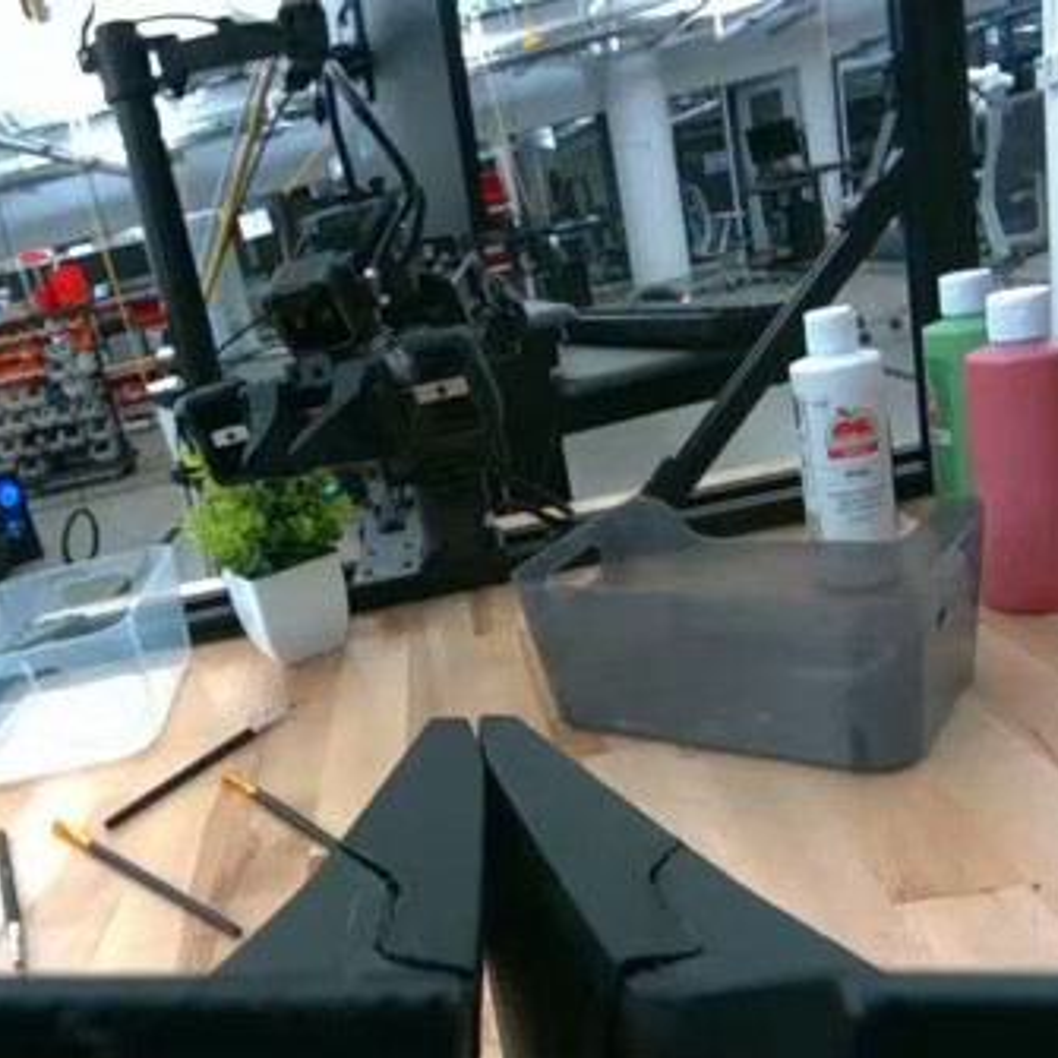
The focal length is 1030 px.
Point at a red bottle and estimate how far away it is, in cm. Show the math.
Position in the image: (1027, 478)
Edges: (1018, 288), (1034, 610)
Size in the image = √((1034 − 1018)² + (610 − 288)²) = 322 px
True size ≈ 16.7 cm
Depth = focal length × true size / size in the image = 1030 × 16.7 / 322 = 53.4 cm
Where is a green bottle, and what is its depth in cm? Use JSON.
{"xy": [945, 431], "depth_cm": 62.1}
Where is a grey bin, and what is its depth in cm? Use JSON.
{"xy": [784, 649], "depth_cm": 44.1}
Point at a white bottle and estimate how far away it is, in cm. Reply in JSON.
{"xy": [838, 377], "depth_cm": 53.1}
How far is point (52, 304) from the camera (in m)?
4.77
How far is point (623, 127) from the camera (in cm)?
474.9
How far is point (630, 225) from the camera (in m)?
4.79
